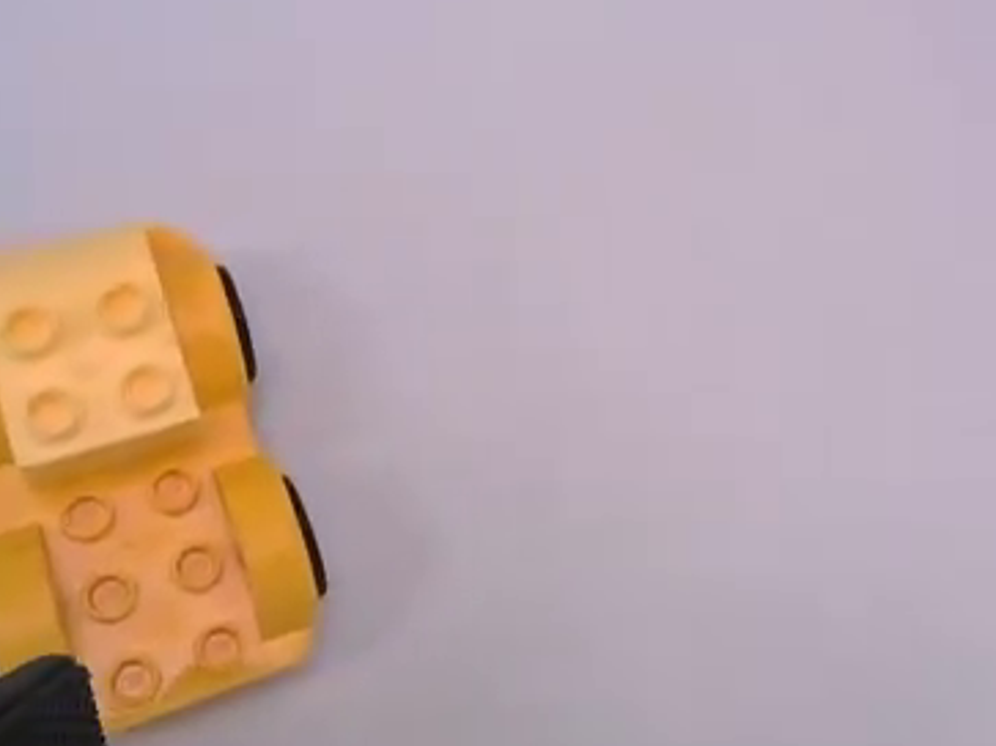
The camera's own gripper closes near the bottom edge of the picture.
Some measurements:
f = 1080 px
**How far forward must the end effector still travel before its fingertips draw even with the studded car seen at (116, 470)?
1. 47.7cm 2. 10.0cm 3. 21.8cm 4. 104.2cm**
2. 10.0cm

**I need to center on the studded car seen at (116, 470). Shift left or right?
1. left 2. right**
1. left

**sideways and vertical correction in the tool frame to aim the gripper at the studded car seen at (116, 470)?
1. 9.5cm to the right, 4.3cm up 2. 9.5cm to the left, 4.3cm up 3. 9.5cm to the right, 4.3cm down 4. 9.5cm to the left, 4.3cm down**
4. 9.5cm to the left, 4.3cm down

